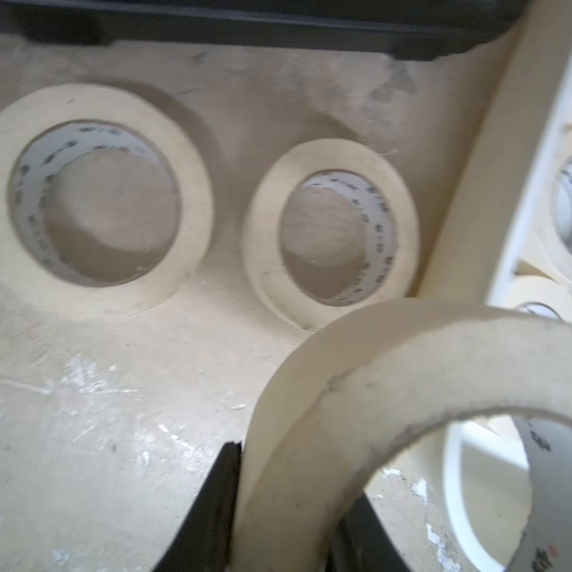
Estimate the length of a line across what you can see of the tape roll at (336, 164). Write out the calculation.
Physical span ≈ 11.8 cm
Opposite edges: (244, 262), (410, 197)
Span in the image = √((410 - 244)² + (262 - 197)²) = 178 px
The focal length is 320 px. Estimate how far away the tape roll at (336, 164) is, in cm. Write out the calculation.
Distance from the camera = focal length × physical span / span in the image = 320 × 11.8 / 178 = 21.2 cm
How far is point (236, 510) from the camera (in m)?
0.062
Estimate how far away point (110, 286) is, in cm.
16.8
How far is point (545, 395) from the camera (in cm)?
6.2
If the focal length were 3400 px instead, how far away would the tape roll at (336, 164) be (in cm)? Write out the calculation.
Distance from the camera = focal length × physical span / span in the image = 3400 × 11.8 / 178 = 225.4 cm
